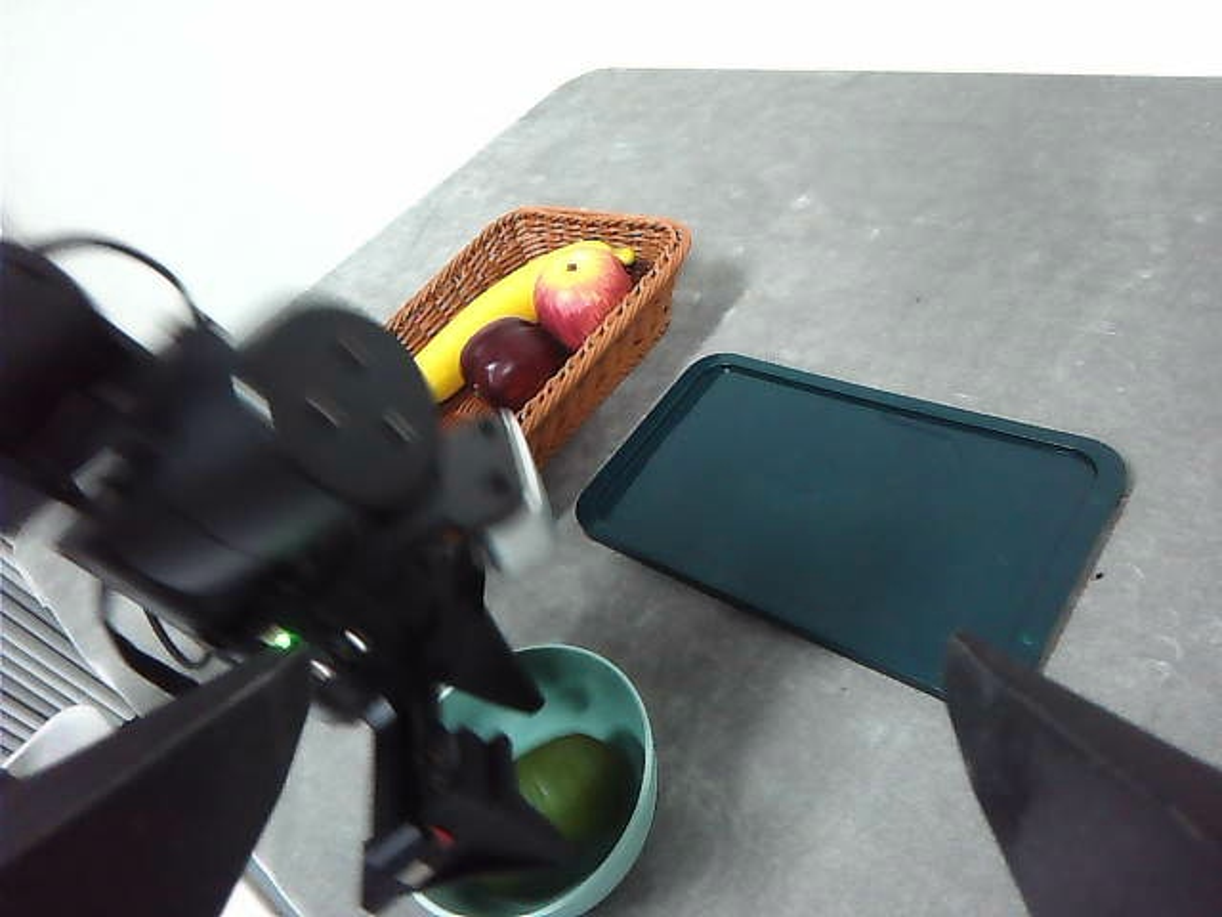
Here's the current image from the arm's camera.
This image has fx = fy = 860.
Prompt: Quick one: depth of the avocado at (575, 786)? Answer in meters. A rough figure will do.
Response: 0.36m

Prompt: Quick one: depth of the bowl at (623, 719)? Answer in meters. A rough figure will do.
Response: 0.39m

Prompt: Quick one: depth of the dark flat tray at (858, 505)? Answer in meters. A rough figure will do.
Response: 0.47m

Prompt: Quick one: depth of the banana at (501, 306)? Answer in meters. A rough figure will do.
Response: 0.62m

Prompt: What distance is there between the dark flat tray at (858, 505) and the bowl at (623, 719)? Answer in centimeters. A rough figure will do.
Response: 17cm

